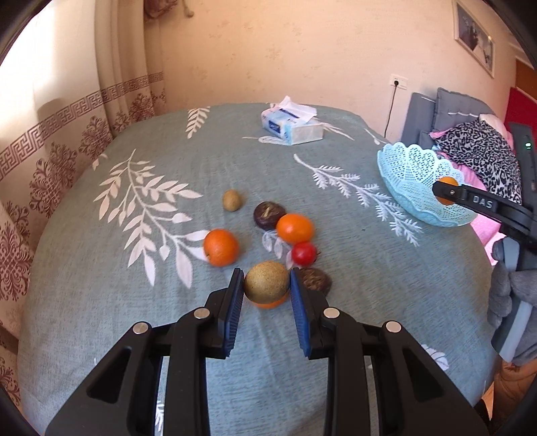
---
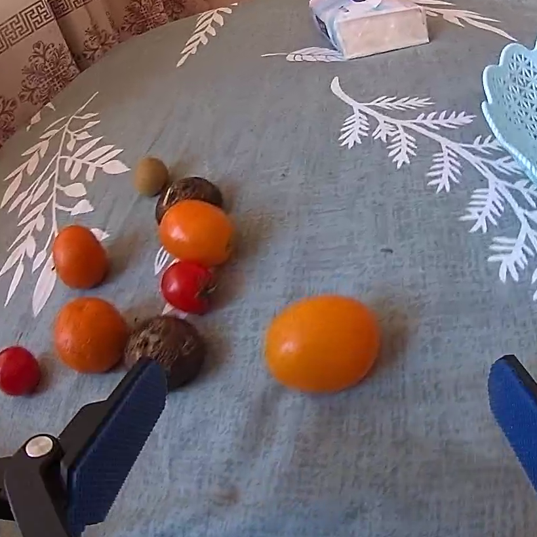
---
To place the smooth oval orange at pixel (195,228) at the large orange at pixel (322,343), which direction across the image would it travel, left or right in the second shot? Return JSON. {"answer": "right"}
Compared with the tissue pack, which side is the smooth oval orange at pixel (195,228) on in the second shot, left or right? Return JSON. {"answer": "left"}
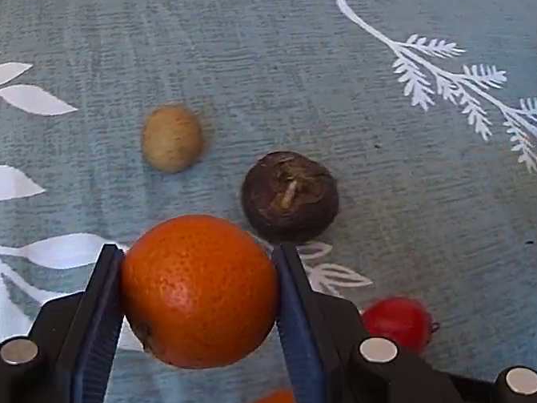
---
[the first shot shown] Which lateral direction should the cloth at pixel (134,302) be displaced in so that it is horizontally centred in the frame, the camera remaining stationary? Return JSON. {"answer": "right"}
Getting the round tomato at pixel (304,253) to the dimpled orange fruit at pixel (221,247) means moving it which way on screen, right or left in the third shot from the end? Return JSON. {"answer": "left"}
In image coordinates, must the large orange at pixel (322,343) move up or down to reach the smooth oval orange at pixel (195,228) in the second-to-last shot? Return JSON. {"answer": "up"}
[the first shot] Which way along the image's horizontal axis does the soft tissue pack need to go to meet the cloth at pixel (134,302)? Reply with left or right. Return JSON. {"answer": "left"}
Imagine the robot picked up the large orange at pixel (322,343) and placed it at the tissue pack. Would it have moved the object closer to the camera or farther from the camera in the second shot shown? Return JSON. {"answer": "farther"}
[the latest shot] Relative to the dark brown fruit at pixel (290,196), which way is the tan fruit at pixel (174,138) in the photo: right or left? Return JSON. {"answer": "left"}
